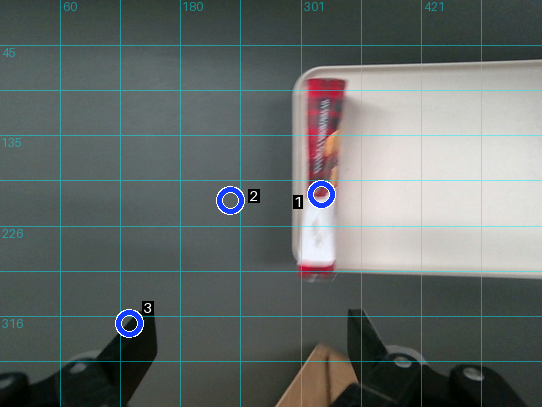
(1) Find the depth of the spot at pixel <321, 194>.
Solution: 34.5 centimetres
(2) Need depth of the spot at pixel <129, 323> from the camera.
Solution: 13.3 centimetres
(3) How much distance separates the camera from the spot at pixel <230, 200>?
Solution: 46.5 centimetres
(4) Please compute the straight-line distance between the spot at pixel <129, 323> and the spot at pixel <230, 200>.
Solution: 33.7 centimetres
